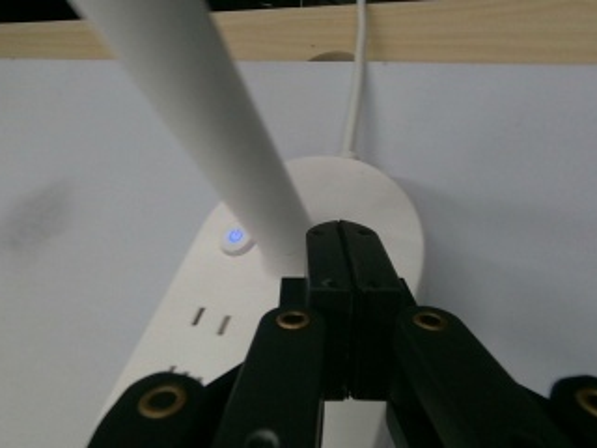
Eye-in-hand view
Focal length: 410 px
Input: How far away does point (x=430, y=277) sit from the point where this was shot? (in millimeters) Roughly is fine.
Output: 169
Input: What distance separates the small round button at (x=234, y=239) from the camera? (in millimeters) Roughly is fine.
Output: 170
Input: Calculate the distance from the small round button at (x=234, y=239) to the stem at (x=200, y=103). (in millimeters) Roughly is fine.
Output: 86
